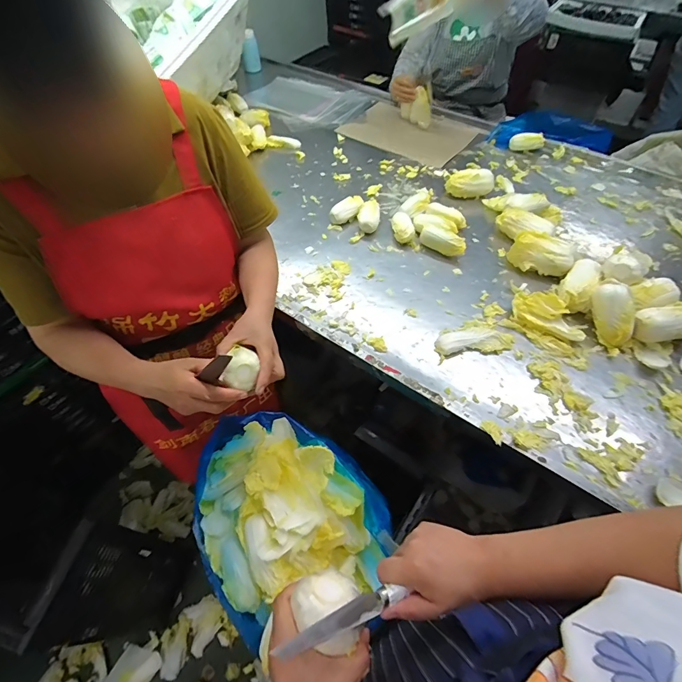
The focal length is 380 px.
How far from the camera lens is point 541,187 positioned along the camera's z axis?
1110 mm

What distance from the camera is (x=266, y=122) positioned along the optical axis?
51.54 inches

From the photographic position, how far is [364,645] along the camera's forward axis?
379 millimetres

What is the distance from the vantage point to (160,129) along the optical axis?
0.533 metres

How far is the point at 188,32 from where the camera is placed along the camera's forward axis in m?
1.032

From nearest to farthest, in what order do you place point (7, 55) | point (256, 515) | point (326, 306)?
point (7, 55) → point (256, 515) → point (326, 306)

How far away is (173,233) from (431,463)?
0.963 metres

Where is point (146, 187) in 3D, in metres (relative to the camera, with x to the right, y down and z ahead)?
(-0.297, -0.235, 0.573)

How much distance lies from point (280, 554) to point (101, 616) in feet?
1.985

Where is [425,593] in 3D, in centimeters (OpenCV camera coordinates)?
(8.3, 24.9, 37.1)

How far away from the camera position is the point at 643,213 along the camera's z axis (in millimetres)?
1096

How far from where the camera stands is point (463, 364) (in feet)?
2.516

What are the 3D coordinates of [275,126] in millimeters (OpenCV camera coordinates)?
(-238, -783, 1372)

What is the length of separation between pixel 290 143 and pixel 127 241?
0.898 meters

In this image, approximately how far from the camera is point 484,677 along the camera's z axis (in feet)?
0.951

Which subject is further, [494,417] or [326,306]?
[326,306]

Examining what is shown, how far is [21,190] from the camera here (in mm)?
477

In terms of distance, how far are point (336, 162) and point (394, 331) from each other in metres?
0.699

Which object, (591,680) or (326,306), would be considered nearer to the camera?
(591,680)

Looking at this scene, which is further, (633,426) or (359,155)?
(359,155)

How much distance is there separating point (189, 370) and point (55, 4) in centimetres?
40.3

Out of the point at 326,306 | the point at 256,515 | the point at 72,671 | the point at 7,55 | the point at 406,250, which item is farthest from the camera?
the point at 72,671

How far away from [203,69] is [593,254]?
1274mm
